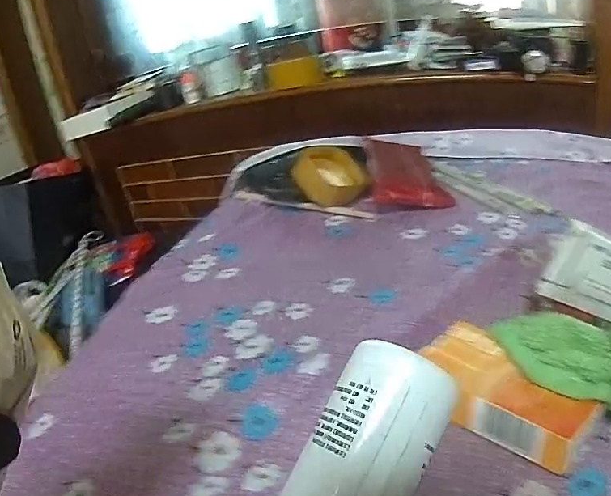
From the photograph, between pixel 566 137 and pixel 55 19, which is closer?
pixel 566 137

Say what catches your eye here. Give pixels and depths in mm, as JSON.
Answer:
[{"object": "white plastic bottle", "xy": [375, 440], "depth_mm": 101}]

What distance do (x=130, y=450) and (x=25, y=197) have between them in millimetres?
999

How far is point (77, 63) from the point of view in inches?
47.37

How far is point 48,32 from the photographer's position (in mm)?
1109

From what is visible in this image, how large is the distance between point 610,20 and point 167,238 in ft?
3.389

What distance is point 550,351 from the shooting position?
0.230 m

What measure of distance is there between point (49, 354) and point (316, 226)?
2.006 ft

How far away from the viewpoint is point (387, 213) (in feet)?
1.658

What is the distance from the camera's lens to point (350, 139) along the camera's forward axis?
25.37 inches

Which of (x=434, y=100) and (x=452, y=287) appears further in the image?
(x=434, y=100)

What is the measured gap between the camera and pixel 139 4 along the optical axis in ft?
3.952

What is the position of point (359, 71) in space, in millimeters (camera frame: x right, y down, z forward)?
(99, -349, 920)

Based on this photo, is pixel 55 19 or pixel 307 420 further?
pixel 55 19

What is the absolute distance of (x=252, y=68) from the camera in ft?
3.492

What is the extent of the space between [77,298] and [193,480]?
865 millimetres

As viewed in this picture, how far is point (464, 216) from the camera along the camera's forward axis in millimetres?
472

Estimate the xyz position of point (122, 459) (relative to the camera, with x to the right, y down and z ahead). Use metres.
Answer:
(-0.113, 0.122, 0.266)
